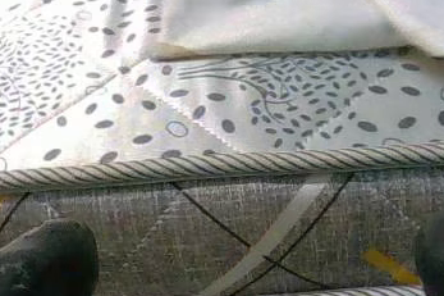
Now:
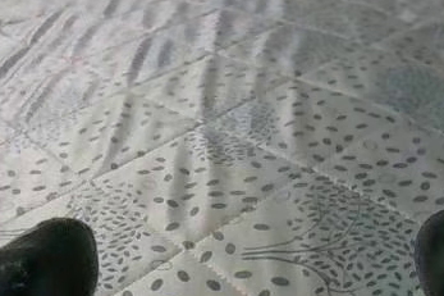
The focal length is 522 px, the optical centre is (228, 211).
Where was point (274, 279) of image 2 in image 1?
[210, 96]
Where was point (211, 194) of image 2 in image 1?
[149, 19]
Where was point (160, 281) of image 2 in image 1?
[95, 105]
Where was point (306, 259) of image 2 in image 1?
[243, 75]
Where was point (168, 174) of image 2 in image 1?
[104, 4]
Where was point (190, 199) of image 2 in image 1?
[126, 26]
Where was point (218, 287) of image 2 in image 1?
[153, 107]
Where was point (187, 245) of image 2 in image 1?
[123, 70]
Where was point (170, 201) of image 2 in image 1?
[106, 30]
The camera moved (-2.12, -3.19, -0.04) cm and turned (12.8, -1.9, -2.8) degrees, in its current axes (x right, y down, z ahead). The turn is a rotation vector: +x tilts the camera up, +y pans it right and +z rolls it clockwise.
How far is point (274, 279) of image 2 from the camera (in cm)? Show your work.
In image 1: (210, 96)
Lens distortion: small
With the camera's turn undone = (210, 96) rotated by (-12.8, 1.9, 2.8) degrees = (230, 214)
Shift in y = 214 - 279 = -65 px
Pixels from centre = 214 - 211 = 3 px
Depth = (focal length · move down - pixels from centre · move ahead) / shift = (522 · (-3.19) - 3 · (-0.04)) / (-65) = (-1665.18 - (-0.12)) / (-65) = -1665.06 / (-65) = 25.6 cm
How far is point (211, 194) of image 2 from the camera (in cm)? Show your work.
In image 1: (149, 19)
Lens distortion: small
With the camera's turn undone = (149, 19) rotated by (-12.8, 1.9, 2.8) degrees = (177, 141)
Shift in y = 141 - 194 = -53 px
Pixels from centre = 141 - 211 = -70 px
Depth = (focal length · move down - pixels from centre · move ahead) / shift = (522 · (-3.19) - (-70) · (-0.04)) / (-53) = (-1665.18 - 2.8) / (-53) = -1667.98 / (-53) = 31.5 cm
